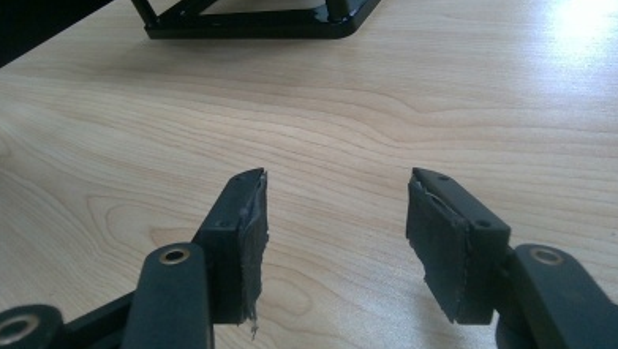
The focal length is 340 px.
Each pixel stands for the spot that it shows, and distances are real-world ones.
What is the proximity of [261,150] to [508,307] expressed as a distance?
0.159 m

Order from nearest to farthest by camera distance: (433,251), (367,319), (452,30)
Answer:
1. (433,251)
2. (367,319)
3. (452,30)

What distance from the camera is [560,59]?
7.47 inches

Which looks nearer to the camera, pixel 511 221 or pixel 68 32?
pixel 511 221

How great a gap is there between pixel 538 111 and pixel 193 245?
6.89 inches

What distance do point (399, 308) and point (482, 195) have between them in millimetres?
62

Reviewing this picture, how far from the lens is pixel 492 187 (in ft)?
0.484

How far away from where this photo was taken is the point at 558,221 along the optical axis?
5.11 inches

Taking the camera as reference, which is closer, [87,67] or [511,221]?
[511,221]

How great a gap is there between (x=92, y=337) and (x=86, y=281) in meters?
0.141

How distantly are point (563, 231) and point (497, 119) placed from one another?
0.220ft

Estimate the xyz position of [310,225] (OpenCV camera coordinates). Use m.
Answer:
(0.001, 0.024, 0.160)

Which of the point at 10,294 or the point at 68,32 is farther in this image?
the point at 68,32

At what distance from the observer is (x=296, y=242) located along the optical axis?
15.5 cm

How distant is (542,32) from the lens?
0.210 metres

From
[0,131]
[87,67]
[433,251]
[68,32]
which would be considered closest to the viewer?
[433,251]

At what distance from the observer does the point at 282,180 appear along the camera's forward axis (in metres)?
0.184

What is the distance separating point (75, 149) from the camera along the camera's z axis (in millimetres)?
270

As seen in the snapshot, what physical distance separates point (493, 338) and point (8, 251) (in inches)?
10.23

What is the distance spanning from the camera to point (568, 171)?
143 mm

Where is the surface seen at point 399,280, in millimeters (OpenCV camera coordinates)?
(35, 41, 132)

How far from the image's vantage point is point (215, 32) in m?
0.337

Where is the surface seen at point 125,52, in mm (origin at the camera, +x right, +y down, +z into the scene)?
(-210, -139, 391)
